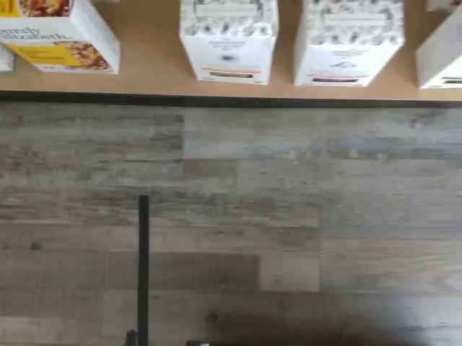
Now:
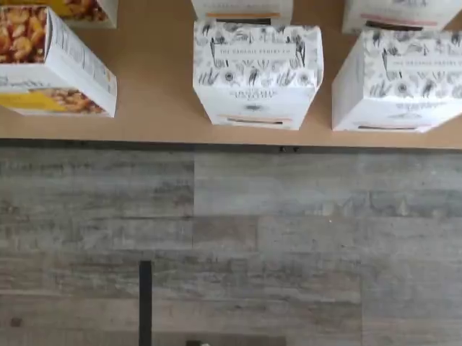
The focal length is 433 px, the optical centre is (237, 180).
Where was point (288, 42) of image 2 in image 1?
[250, 2]
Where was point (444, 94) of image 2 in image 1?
[366, 42]
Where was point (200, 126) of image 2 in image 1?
[187, 82]
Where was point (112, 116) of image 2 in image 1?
[116, 73]
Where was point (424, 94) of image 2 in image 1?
[351, 42]
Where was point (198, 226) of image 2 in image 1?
[186, 167]
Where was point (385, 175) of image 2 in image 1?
[340, 125]
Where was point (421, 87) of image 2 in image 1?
[348, 37]
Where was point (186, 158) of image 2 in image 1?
[177, 111]
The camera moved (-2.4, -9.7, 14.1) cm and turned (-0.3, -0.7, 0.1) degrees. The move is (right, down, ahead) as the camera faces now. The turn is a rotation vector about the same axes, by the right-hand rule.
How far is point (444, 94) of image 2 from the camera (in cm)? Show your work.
Same point in image 1: (366, 42)
Lens distortion: small
Without the rotation = (366, 42) rotated by (0.3, 0.7, -0.1) degrees = (372, 39)
Parallax in x = 372 - 444 = -72 px
Pixels from centre = 372 - 237 = 135 px
Depth = (focal length * move right - pixels from centre * move ahead) / parallax = (433 * (-2.4) - 135 * 14.1) / (-72) = (-1039.2 - 1903.5) / (-72) = -2942.7 / (-72) = 40.9 cm
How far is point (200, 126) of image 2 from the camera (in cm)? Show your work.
Same point in image 1: (187, 82)
Lens distortion: small
Without the rotation = (187, 82) rotated by (0.3, 0.7, -0.1) degrees = (192, 80)
Parallax in y = 80 - 126 = -46 px
Pixels from centre = 80 - 180 = -100 px
Depth = (focal length * move down - pixels from centre * move ahead) / parallax = (433 * (-9.7) - (-100) * 14.1) / (-46) = (-4200.1 - (-1410)) / (-46) = -2790.1 / (-46) = 60.7 cm
